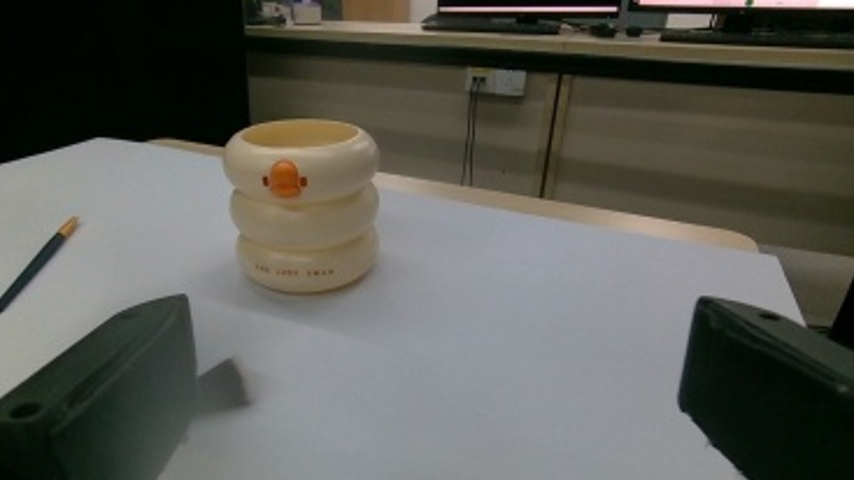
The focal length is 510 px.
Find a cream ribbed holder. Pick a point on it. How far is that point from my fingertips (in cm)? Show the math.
Where the fingertips would meet: at (432, 307), depth ≈ 11.2 cm
Cream ribbed holder: at (299, 164), depth ≈ 29.8 cm
Ahead = object depth - fingertip depth = 29.8 - 11.2 = 18.6 cm
Right of the fingertips ≈ -6.4 cm
Down from the fingertips ≈ -7.3 cm
Distance = sqrt(ahead^2 + right^2 + down^2) = sqrt(18.6^2 + (-6.4)^2 + (-7.3)^2) = 21.0 cm
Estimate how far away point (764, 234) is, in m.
1.421
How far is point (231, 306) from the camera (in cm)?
33.4
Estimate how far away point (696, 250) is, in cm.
41.3
